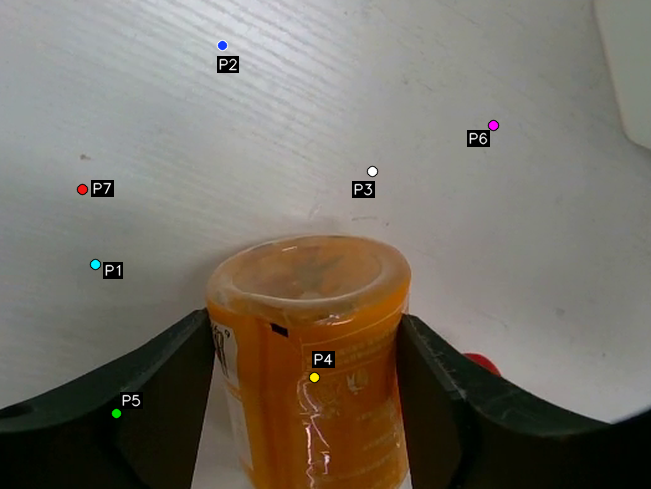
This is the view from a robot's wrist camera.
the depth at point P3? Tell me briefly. Around 18.8cm.
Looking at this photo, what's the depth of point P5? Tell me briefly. Estimated at 7.7cm.
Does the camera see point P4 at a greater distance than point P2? No.
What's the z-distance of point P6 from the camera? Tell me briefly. Roughly 20.0cm from the viewpoint.
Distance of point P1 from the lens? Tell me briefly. 16.5cm or so.
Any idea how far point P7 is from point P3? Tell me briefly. 10.2cm
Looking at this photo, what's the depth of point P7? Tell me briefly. 16.0cm.
